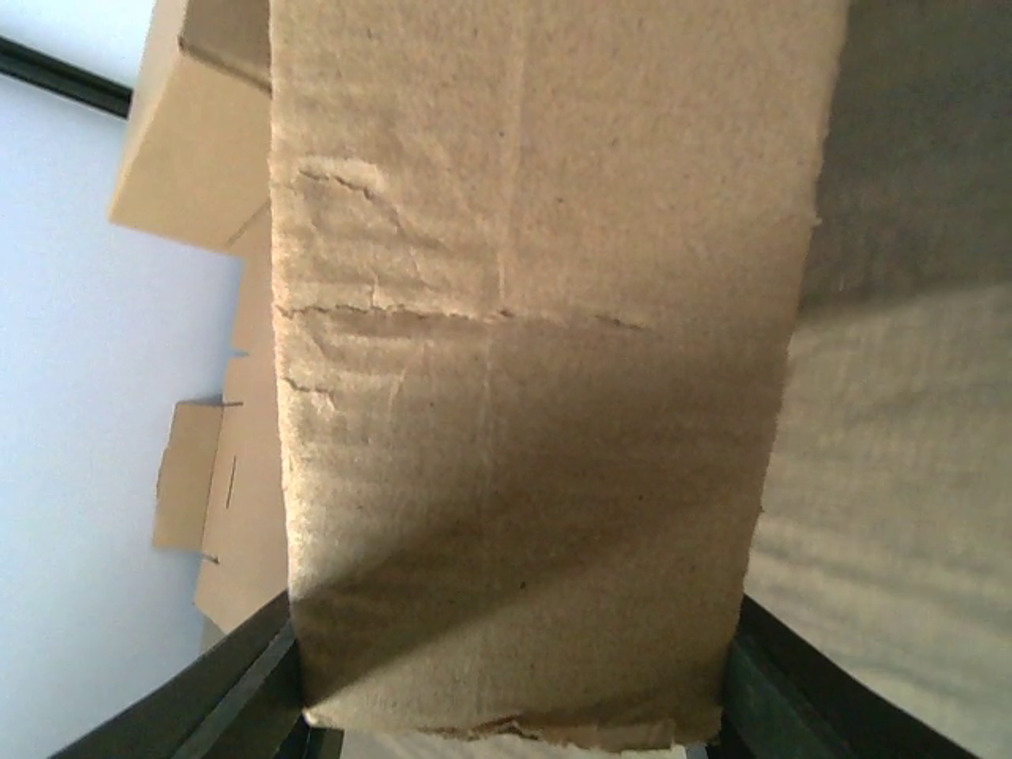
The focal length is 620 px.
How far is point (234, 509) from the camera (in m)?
0.678
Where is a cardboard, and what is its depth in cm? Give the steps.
Location: (543, 206)
Opposite edges: (277, 374), (783, 374)
Apparent size = 783 − 277 = 506 px
Actual size ≈ 5.7 cm
Depth = focal length × actual size / apparent size = 620 × 5.7 / 506 = 7.0 cm
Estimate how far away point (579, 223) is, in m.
0.065
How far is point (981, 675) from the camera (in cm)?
15.7
